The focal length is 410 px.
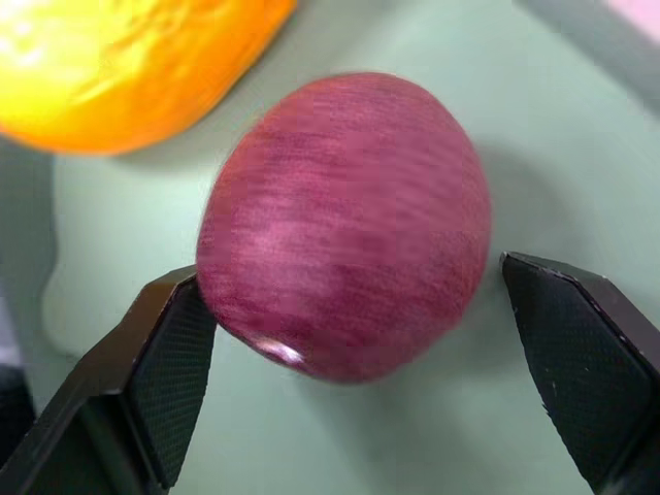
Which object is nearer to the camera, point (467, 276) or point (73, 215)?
point (467, 276)

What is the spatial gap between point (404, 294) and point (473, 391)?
4.5cm

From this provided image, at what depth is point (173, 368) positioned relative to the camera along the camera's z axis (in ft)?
0.23

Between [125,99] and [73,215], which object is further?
[73,215]

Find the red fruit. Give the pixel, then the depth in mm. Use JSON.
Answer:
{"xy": [345, 221], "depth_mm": 63}

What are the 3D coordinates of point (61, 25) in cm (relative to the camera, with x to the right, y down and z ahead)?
(-6.0, -5.0, 9.2)

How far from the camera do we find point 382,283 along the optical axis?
0.06 meters

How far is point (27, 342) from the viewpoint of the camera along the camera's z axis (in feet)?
0.44

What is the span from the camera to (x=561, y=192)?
10.2cm

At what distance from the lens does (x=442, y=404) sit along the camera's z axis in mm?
96

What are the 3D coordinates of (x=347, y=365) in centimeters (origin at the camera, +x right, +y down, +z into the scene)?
(0.4, 2.1, 7.1)

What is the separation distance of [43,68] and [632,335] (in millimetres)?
130

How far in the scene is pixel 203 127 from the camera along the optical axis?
13.2 cm

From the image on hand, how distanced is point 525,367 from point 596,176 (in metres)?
0.05

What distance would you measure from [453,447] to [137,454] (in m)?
0.07

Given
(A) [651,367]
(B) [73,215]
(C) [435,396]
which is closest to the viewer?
(A) [651,367]

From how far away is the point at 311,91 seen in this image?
76 millimetres

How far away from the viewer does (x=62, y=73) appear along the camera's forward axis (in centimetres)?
9.6
